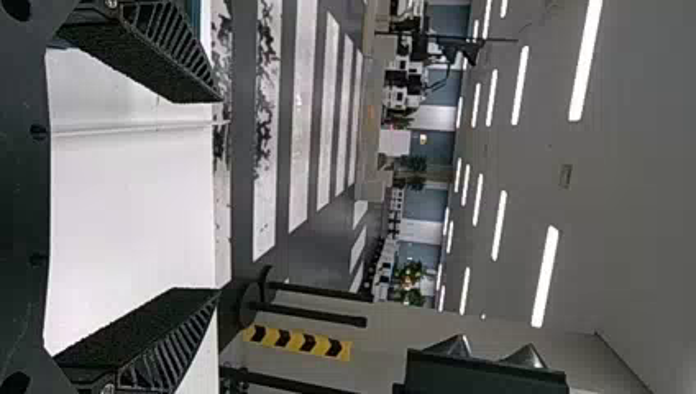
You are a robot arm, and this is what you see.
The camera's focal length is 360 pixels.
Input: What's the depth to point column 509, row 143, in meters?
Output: 6.201
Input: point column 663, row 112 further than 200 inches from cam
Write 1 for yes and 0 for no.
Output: 0
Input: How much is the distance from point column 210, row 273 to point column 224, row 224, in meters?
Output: 1.581
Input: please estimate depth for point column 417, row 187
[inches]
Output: 483.3
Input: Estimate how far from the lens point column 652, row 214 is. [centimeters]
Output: 236.7
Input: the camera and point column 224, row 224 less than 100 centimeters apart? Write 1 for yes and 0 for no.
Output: 0
